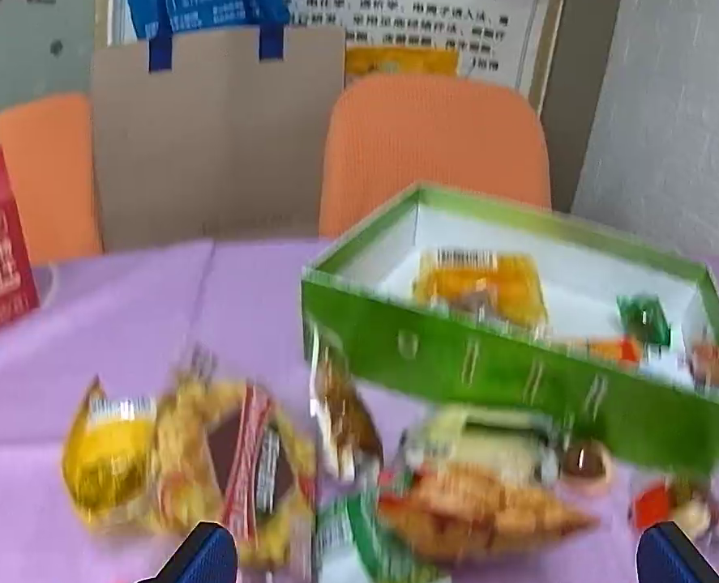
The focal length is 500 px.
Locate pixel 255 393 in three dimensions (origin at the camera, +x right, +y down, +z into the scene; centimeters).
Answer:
(-5.0, 4.7, 23.1)

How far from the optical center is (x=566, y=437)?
0.254m

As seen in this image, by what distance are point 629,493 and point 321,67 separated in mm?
743

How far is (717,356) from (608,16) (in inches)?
38.34

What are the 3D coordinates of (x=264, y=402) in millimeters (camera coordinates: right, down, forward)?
(-46, 51, 232)

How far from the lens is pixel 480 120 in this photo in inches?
28.94

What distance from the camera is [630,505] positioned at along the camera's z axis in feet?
0.751

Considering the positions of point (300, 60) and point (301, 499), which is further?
point (300, 60)

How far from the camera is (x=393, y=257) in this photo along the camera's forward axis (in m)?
0.448

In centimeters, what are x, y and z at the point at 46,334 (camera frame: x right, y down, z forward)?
(-26.4, 2.2, 36.0)

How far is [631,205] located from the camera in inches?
36.07

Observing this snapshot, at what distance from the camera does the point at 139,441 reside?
198 millimetres

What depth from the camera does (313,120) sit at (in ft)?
2.583

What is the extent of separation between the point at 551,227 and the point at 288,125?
50.9 centimetres

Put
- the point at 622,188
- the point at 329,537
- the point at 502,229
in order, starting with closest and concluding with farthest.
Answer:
the point at 329,537
the point at 502,229
the point at 622,188

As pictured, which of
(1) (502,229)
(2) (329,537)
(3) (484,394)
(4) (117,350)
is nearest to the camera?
(2) (329,537)

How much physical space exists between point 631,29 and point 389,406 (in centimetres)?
102.2

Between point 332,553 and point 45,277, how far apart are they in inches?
16.76

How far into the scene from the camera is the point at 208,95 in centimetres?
73.4

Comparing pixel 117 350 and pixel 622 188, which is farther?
pixel 622 188

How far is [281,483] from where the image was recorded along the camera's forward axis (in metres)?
0.206

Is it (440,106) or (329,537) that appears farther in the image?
(440,106)

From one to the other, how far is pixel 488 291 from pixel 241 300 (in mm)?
196
